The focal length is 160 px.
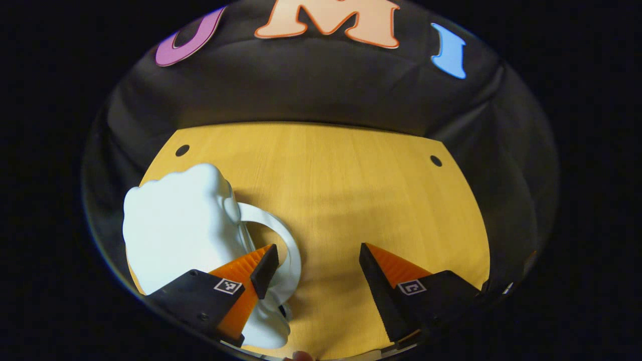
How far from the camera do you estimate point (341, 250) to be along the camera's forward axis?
262mm

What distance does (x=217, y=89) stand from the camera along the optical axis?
1.020ft

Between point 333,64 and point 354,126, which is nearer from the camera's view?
point 333,64

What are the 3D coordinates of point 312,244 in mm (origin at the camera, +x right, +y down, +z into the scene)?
(-16, 121, 264)

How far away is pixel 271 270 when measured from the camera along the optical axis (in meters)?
0.123

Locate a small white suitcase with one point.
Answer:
(175,225)

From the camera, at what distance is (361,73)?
0.305m

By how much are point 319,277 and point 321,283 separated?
0.53 inches

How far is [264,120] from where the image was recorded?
17.37 inches

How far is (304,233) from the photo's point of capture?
0.275m

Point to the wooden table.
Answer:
[351,190]

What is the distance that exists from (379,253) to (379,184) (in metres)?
0.258

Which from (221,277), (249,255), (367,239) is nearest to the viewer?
(221,277)

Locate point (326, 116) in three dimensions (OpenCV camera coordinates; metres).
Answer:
(0.015, -0.226, 0.433)

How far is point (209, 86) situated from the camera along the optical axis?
295mm

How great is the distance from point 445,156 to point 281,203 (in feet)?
1.962

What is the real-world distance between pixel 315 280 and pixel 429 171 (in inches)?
17.53

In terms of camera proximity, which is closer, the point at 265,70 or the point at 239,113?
the point at 265,70

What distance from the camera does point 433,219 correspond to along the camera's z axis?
0.316 metres
